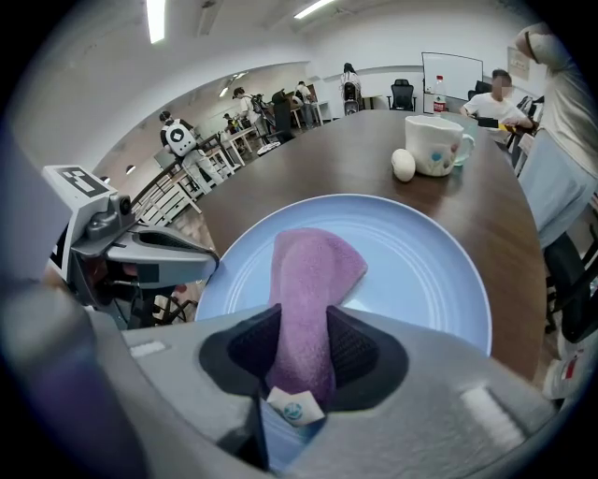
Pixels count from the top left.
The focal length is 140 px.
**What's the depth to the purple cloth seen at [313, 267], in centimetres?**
10.4 centimetres

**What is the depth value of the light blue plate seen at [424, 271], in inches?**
3.9 inches

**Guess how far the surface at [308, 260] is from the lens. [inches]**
4.2 inches

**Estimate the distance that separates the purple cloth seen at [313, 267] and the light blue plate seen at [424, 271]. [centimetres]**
10.0 centimetres

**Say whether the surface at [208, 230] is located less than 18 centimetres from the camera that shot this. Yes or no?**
No

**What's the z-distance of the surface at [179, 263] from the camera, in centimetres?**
9.9 centimetres

